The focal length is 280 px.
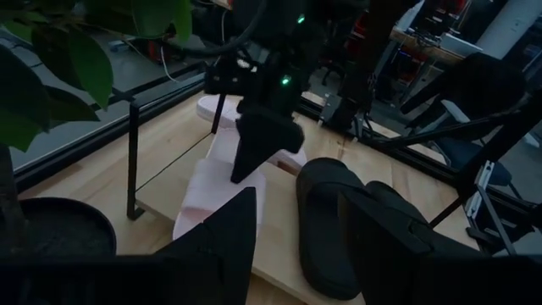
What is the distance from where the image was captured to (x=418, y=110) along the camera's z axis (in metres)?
2.379

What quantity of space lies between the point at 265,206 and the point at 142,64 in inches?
102.57

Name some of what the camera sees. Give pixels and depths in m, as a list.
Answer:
- slide (212, 191): 0.333 m

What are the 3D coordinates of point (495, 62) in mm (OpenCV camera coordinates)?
(1508, -628, 1833)

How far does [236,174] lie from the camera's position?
0.340m

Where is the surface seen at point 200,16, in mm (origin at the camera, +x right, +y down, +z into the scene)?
(-681, -1300, 2554)

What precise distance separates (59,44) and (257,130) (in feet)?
0.536

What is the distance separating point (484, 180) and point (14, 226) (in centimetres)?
86.0

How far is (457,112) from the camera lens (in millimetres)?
1832

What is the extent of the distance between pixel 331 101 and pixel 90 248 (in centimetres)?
74.1

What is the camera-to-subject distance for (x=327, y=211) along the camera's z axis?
39.7cm

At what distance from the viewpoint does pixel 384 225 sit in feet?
0.234

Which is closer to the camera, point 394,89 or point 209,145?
point 209,145

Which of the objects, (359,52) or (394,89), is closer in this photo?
(359,52)

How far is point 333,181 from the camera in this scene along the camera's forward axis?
0.400m

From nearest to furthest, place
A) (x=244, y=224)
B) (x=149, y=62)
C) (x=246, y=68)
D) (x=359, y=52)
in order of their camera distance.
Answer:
(x=244, y=224) < (x=246, y=68) < (x=359, y=52) < (x=149, y=62)

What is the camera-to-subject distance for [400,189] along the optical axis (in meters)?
0.655

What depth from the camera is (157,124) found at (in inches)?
21.38
